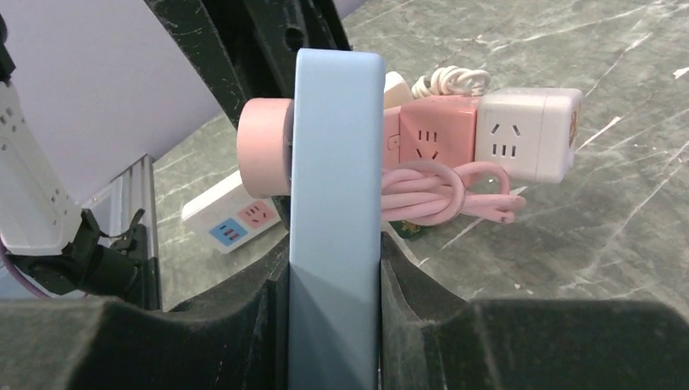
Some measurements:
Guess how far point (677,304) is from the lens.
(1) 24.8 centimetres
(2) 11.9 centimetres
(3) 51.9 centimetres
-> (1)
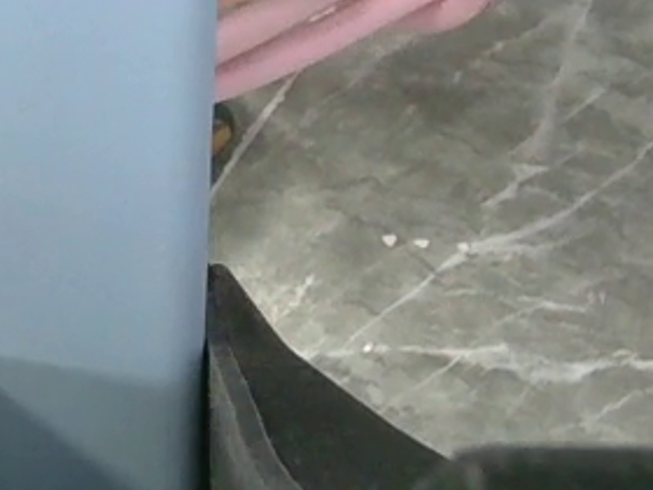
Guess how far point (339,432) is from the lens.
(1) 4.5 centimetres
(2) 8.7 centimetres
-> (2)
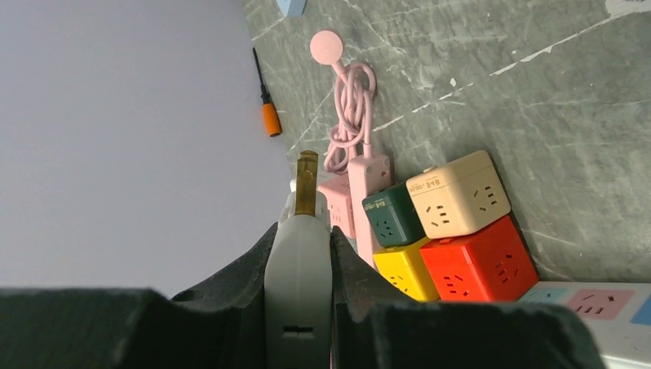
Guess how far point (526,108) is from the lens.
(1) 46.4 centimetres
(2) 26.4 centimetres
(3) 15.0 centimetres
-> (2)
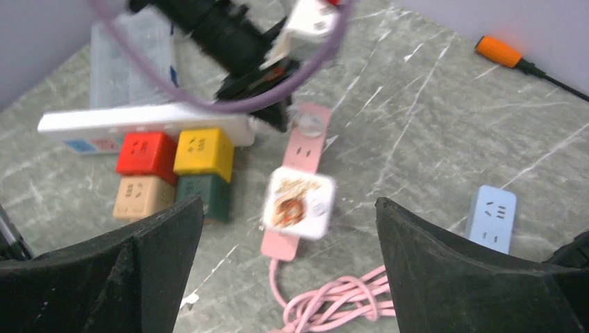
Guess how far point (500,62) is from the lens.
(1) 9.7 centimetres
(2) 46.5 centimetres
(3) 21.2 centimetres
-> (2)
